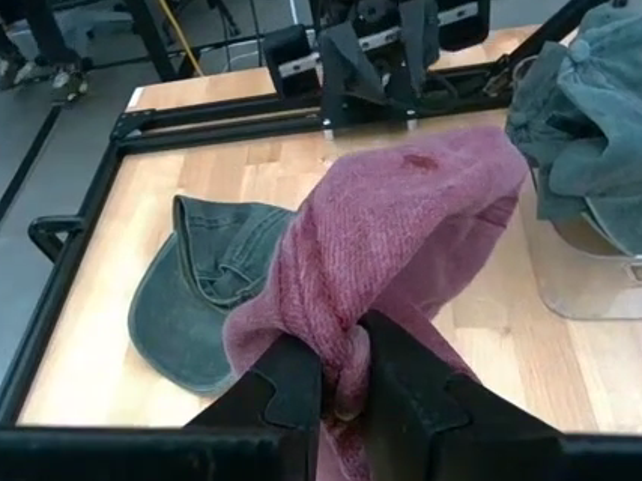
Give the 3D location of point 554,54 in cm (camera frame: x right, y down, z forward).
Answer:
(20.0, -16.0, 43.7)

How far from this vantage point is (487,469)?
4.3 cm

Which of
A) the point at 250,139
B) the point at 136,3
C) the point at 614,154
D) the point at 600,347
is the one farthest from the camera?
the point at 136,3

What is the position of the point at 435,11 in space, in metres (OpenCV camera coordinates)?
(0.093, -0.188, 0.409)

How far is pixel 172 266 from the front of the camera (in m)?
0.519

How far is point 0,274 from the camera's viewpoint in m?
2.025

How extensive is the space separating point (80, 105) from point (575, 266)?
9.818 feet

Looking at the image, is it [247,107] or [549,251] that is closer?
[549,251]

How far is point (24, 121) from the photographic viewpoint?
282.8 cm

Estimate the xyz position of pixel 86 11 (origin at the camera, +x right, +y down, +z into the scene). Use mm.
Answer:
(-1555, -1519, 3117)

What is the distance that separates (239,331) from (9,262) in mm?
2399

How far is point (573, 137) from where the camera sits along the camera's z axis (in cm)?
38.4

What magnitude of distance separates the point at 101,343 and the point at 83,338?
0.084 ft

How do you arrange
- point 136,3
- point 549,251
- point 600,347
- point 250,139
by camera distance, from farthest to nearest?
point 136,3 > point 250,139 > point 549,251 > point 600,347

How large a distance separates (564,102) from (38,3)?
105.09 inches

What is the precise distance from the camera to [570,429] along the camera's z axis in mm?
398

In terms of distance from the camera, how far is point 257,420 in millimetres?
60

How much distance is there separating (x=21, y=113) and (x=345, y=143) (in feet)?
9.829

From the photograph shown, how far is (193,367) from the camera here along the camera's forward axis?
0.476m

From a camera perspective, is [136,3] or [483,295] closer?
[483,295]

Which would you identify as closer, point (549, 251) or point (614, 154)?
point (614, 154)

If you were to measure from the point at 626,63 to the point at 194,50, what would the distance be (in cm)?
263.2

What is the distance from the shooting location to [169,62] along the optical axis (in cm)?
231.2
